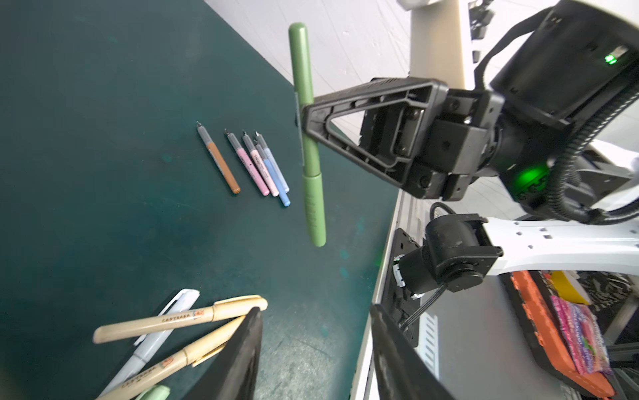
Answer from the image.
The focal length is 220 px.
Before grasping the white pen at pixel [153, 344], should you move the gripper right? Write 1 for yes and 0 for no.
0
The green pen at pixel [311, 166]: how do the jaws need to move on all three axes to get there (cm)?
left: 0.1 / up: 3.7 / forward: 7.4
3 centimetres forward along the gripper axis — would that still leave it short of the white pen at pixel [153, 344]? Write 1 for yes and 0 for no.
1
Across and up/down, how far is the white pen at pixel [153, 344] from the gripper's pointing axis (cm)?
left: 13.0 / down: 9.8
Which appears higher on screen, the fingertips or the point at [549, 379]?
the fingertips
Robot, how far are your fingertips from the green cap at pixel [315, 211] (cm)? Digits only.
7.4
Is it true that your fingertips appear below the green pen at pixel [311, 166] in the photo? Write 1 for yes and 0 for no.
1
